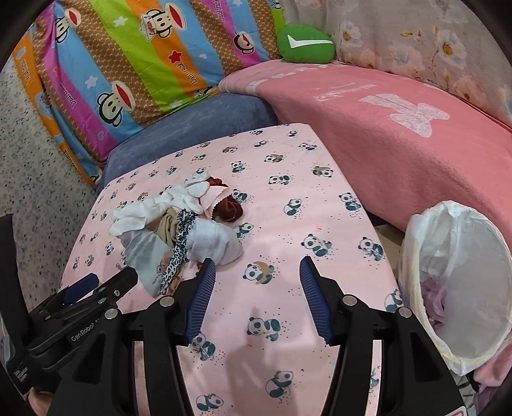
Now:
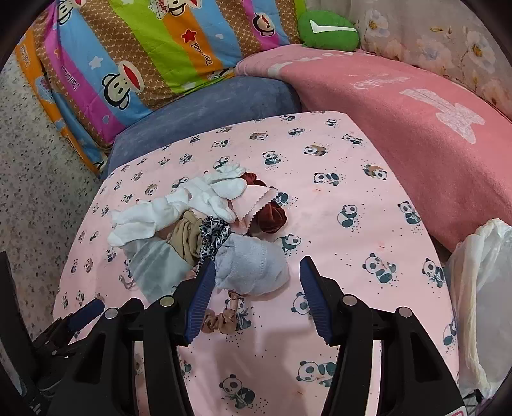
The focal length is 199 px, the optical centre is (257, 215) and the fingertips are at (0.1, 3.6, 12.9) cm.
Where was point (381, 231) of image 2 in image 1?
[320, 217]
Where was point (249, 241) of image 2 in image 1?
[205, 223]
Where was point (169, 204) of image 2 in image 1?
[156, 204]
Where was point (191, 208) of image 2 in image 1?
[172, 206]
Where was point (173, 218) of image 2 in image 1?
[159, 213]
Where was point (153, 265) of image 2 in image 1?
[143, 250]
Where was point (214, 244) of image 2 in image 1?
[187, 229]
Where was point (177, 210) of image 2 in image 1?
[162, 207]
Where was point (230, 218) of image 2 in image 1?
[199, 211]
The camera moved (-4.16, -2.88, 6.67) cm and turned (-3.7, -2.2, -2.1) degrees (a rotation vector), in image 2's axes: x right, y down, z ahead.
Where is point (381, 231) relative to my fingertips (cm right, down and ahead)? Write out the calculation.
Match in image 1: (320, 217)
Lens distortion: too large to triangulate
Depth: about 18.8 cm
Right of the camera: about 13.7 cm
Down from the camera: about 1.8 cm
Offset = (right, down, depth) - fingertips = (13.7, 1.8, 18.8) - (0.1, 3.6, 12.9) = (13.6, -1.8, 5.9) cm
Between the fingers? no
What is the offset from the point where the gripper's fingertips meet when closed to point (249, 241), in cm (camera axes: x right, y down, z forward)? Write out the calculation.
Match in image 1: (205, 223)
Lens distortion: small
With the camera's turn undone = (205, 223) rotated by (3.7, 2.2, 2.1) degrees = (213, 208)
Parallax in x = 213 - 249 = -36 px
Pixels from centre = 213 - 257 = -44 px
Depth = (focal length * move right - pixels from centre * move ahead) / parallax = (199 * (-4.16) - (-44) * 6.67) / (-36) = (-827.84 - (-293.48)) / (-36) = -534.36 / (-36) = 14.8 cm
Right of the camera = (x - centre x) * depth / focal length = (249 - 257) * 14.8 / 199 = -0.6 cm
Down from the camera = (y - centre y) * depth / focal length = (241 - 215) * 14.8 / 199 = 1.9 cm
Offset = (right, down, depth) - fingertips = (-0.6, 1.9, 14.8) - (0.1, 3.6, 12.9) = (-0.7, -1.7, 1.9) cm
Between the fingers? no
